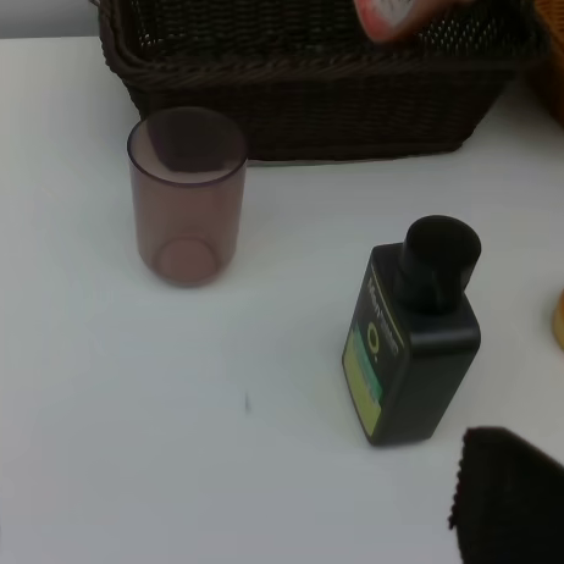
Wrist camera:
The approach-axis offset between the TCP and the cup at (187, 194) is 0.29 meters.
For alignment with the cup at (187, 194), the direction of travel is left.
